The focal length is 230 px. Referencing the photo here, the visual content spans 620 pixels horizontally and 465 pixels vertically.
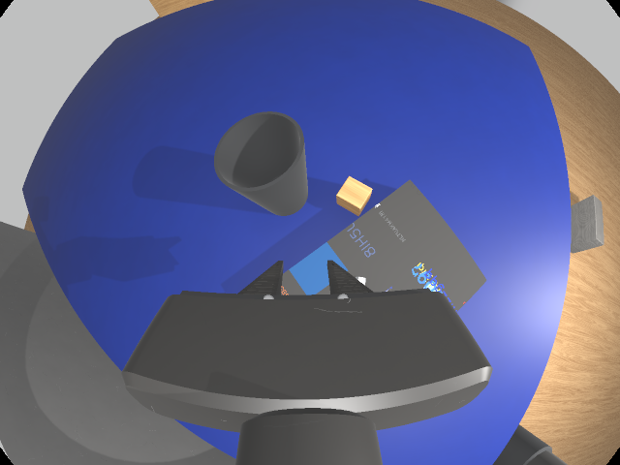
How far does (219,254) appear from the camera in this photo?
0.267 m

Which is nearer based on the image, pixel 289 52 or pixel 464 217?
pixel 464 217

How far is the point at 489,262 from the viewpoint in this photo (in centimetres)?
21.8

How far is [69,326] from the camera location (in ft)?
1.394

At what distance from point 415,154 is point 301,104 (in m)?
0.173

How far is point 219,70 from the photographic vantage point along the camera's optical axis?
1.180 ft

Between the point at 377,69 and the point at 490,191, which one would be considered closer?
the point at 490,191

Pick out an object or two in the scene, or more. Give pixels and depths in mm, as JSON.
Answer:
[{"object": "block", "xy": [354, 196], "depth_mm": 233}, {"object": "cup", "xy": [264, 161], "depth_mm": 244}, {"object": "book", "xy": [393, 253], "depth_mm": 215}]

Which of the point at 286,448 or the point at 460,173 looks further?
the point at 460,173

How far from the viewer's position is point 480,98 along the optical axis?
269 mm

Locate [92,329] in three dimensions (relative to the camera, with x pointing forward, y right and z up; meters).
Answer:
(0.274, -0.403, -0.180)

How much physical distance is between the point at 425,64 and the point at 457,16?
1.090ft

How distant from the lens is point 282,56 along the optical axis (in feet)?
1.120

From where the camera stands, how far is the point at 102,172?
13.94 inches

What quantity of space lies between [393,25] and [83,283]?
2.691 ft

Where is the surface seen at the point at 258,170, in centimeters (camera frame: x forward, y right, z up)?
(24.6, -5.7, 6.8)

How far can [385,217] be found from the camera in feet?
0.734

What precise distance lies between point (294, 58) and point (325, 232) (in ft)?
1.055
